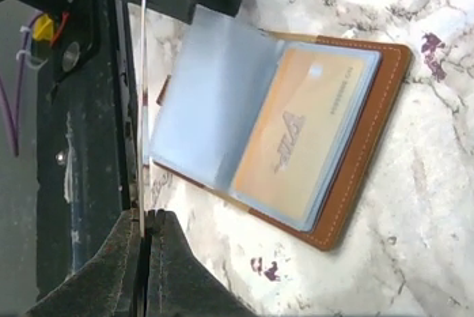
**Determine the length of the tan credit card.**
I'd say 90 mm.

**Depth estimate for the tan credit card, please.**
It's roughly 279 mm from the lens.

